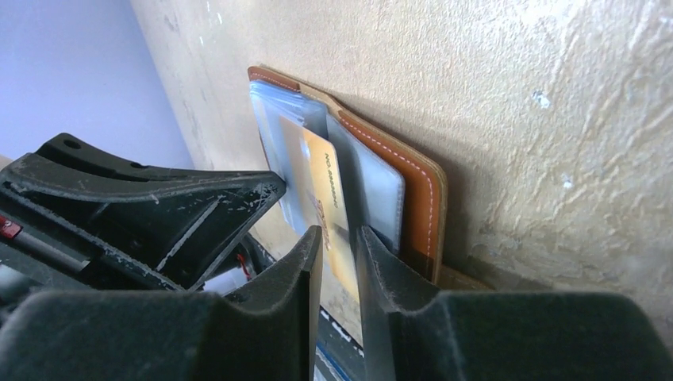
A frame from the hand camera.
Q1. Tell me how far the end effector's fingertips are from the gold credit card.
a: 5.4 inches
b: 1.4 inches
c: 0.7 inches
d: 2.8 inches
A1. b: 1.4 inches

